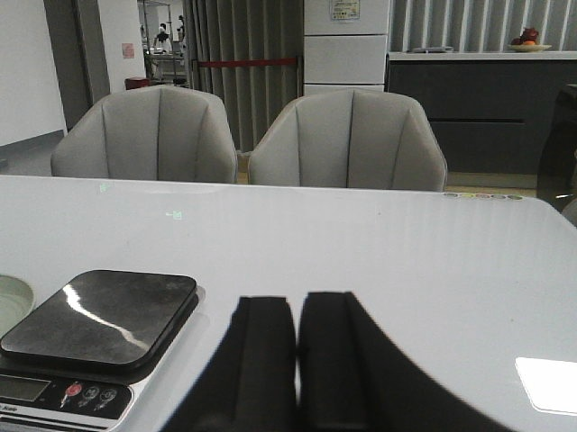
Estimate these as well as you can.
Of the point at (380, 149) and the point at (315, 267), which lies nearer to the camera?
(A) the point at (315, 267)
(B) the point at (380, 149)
A
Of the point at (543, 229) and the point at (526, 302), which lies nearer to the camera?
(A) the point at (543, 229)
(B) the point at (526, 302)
B
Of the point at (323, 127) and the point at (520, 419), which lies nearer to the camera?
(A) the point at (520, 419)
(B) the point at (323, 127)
A
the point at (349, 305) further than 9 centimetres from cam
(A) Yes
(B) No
A
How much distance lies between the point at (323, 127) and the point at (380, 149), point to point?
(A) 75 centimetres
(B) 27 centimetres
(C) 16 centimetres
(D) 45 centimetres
C
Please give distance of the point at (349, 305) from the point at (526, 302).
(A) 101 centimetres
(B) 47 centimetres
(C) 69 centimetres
B
